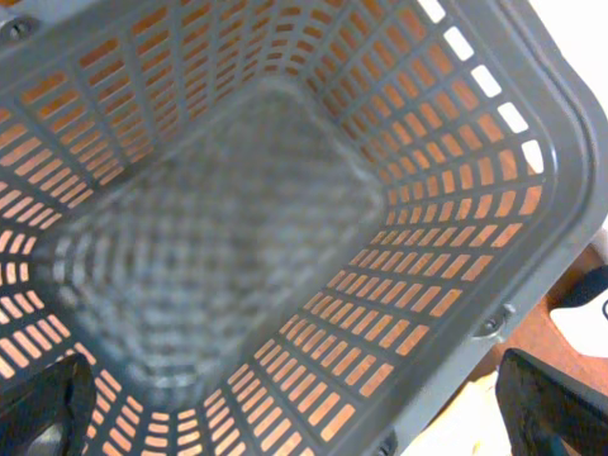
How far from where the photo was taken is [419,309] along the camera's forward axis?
30.4cm

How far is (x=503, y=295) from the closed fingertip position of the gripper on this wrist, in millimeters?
201

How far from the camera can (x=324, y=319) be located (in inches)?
15.62

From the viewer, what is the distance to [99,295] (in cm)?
41.4

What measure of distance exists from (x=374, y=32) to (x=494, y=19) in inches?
4.35

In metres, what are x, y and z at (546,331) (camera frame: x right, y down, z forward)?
(0.356, 0.152, 0.603)

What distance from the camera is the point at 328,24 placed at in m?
0.39

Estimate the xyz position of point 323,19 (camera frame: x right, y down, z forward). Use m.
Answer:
(0.018, -0.194, 0.382)

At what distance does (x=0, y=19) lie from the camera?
194 mm

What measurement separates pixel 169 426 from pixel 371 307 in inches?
8.59

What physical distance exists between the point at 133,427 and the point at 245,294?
168mm

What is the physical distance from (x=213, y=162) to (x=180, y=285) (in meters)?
0.14

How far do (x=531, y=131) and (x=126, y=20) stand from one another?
285 mm

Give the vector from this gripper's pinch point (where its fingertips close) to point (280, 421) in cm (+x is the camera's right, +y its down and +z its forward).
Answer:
(-1.5, 10.5, 19.9)

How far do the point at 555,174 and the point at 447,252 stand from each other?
9.8 centimetres

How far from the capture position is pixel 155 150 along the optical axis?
1.390 ft

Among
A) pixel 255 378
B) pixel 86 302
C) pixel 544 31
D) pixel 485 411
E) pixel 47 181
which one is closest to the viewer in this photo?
pixel 544 31

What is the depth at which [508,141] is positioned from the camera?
32.9cm

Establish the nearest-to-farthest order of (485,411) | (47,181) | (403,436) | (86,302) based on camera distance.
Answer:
1. (403,436)
2. (47,181)
3. (86,302)
4. (485,411)

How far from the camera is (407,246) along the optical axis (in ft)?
1.35

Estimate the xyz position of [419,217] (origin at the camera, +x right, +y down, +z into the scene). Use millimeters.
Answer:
(122, -11, 436)

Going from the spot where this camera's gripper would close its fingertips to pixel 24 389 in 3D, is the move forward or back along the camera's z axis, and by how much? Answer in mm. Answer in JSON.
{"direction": "back", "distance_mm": 22}

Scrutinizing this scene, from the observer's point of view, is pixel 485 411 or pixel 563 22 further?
pixel 485 411

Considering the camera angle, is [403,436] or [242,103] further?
[242,103]

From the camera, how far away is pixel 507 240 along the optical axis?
29.9cm

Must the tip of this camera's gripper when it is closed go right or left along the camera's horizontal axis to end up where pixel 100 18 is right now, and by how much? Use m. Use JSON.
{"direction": "left", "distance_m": 0.109}

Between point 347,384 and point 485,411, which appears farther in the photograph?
point 485,411
